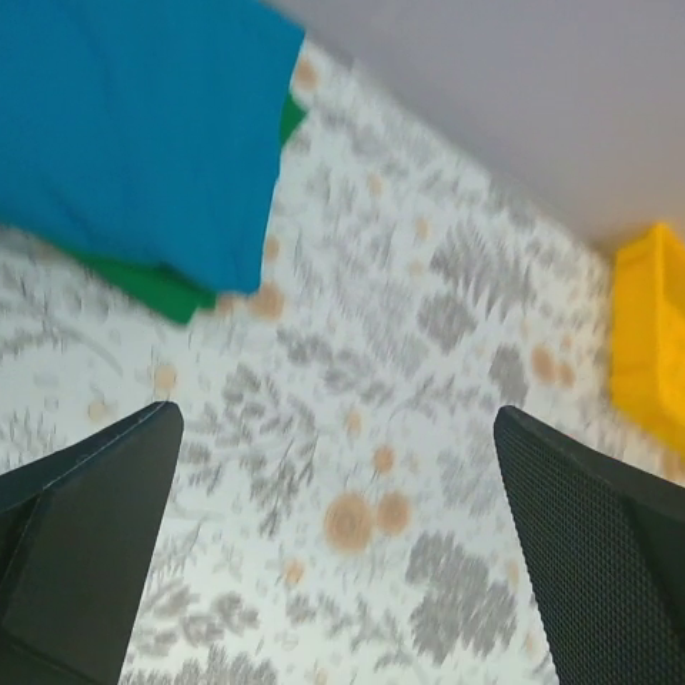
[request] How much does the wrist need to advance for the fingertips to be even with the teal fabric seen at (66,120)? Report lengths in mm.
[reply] Roughly 183 mm.
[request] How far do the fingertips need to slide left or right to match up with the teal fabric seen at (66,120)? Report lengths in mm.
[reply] Left by 136 mm.
